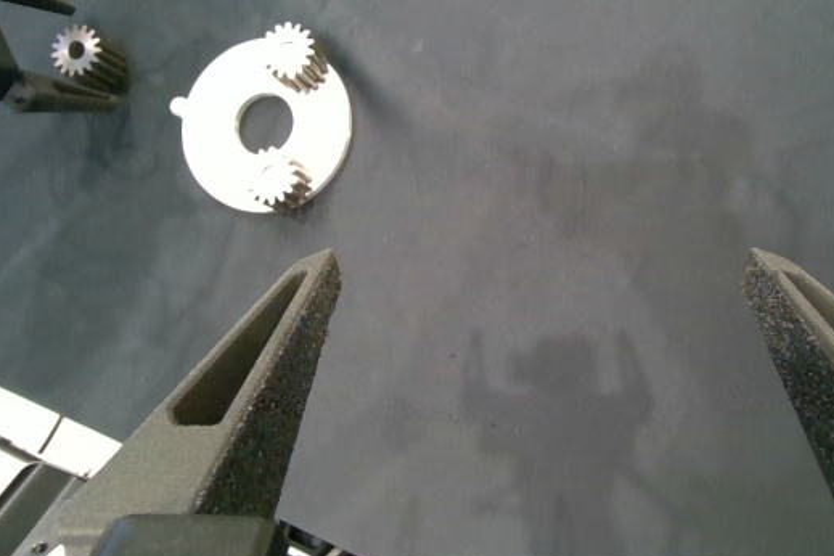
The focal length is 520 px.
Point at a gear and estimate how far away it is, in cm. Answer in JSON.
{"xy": [298, 65], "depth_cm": 37.7}
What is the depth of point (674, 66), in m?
0.376
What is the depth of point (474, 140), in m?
0.391
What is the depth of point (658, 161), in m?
0.374
